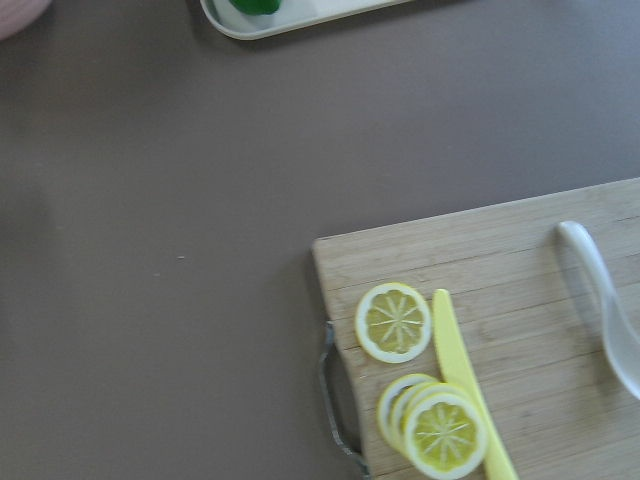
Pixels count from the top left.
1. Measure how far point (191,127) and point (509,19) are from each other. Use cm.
29.9 centimeters.
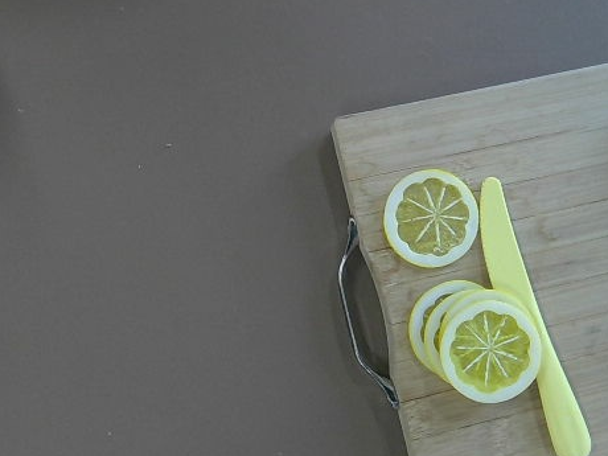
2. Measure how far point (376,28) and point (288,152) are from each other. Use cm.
10.1 centimeters.
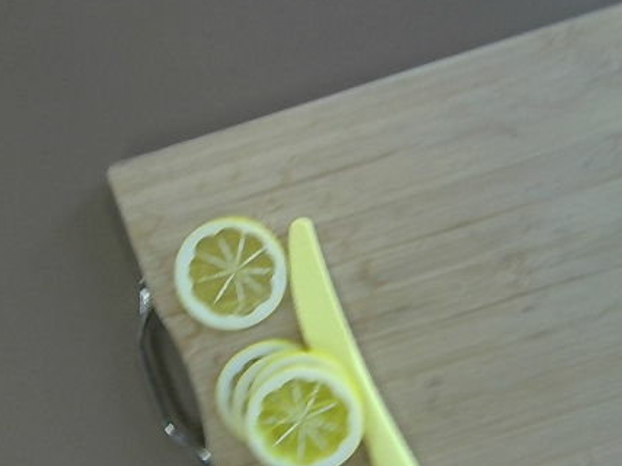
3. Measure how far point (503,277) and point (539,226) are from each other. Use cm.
3.2 centimeters.
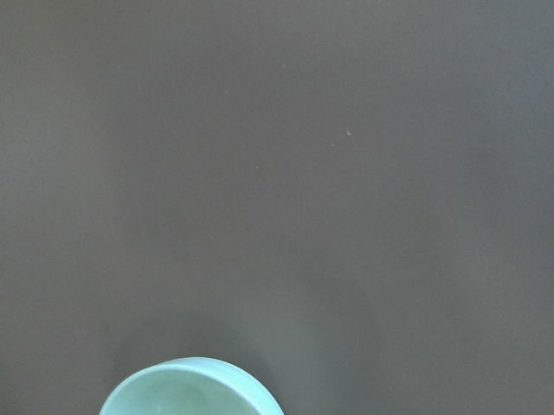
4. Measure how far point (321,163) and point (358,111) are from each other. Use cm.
4.0 centimeters.
